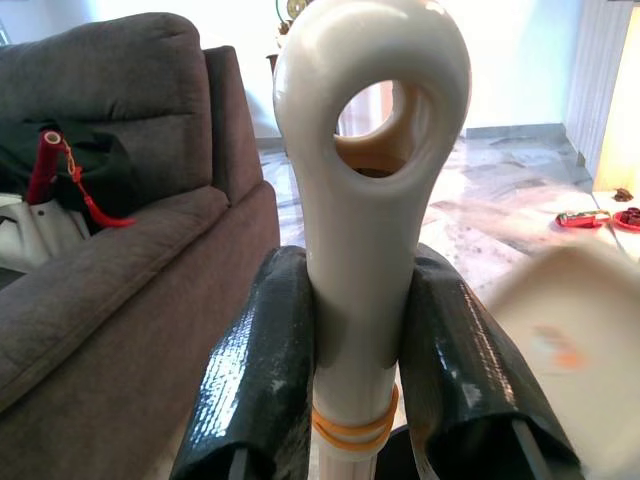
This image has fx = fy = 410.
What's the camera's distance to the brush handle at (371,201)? 64 mm
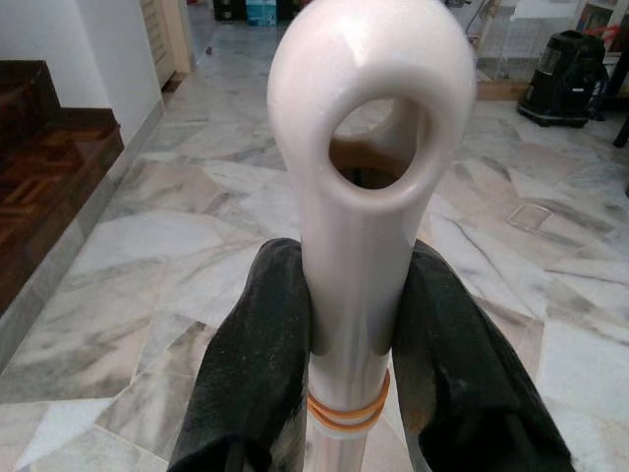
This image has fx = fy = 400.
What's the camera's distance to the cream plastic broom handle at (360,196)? 62 mm
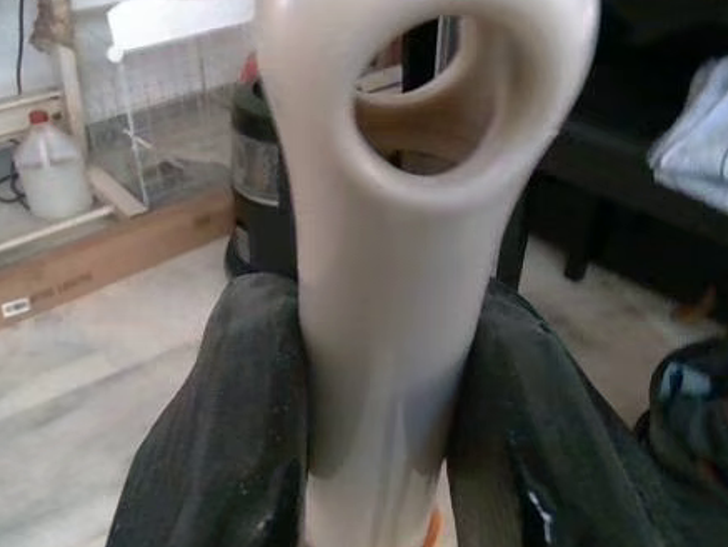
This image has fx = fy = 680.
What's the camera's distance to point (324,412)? 83 mm
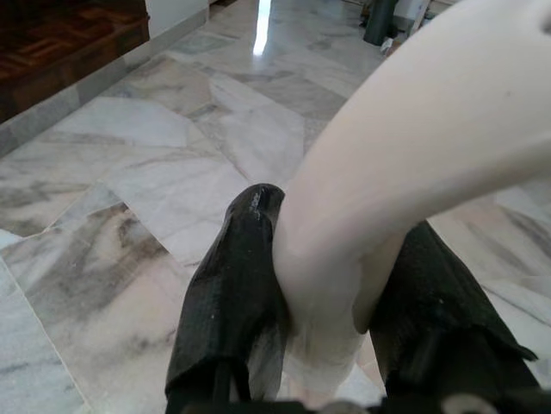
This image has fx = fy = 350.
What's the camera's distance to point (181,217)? 989 mm
